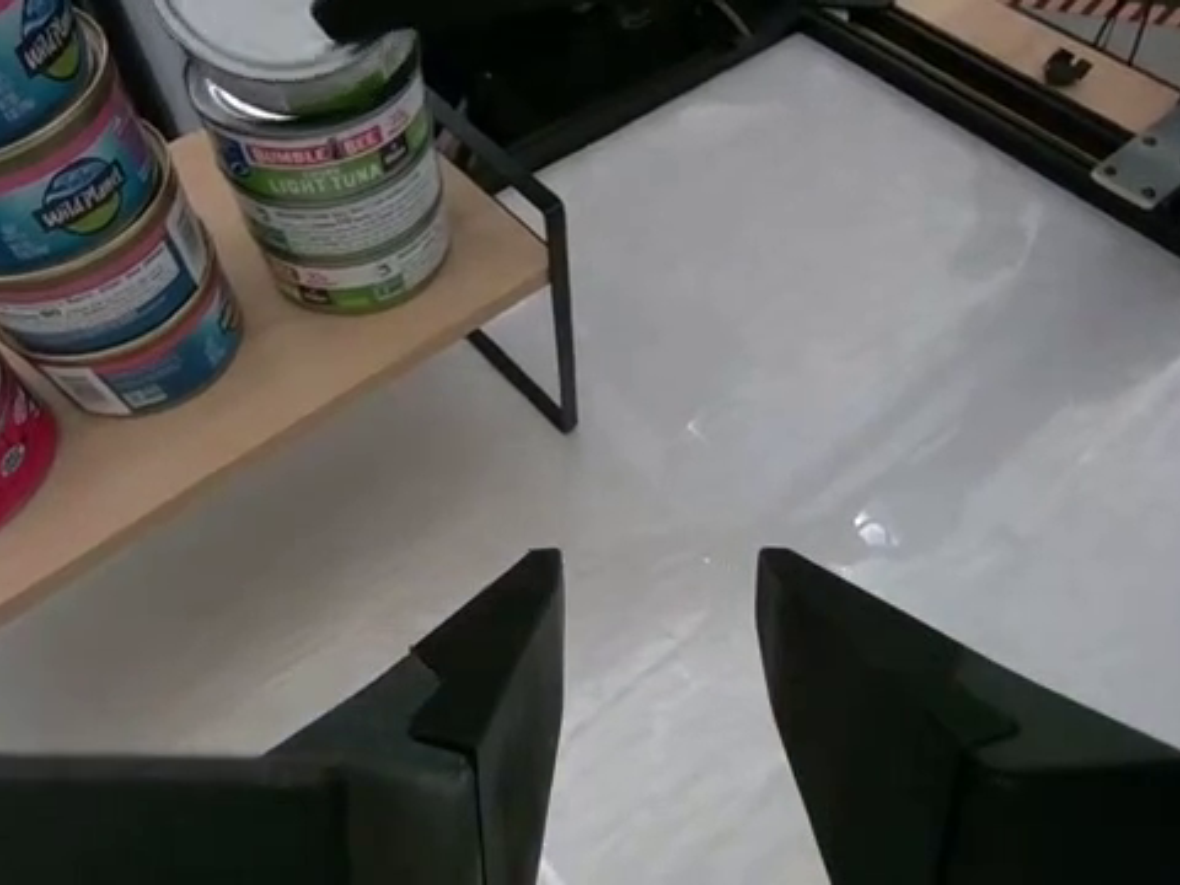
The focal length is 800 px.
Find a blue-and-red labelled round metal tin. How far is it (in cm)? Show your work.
Location: (136, 379)
Endpoints: (66, 395), (239, 313)
Span in the image = √((239 - 66)² + (395 - 313)²) = 191 px
Physical span ≈ 7.1 cm
Distance = focal length · physical span / span in the image = 800 · 7.1 / 191 = 29.7 cm
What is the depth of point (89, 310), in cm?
26.8
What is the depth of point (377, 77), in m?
0.27
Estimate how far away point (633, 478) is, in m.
0.47
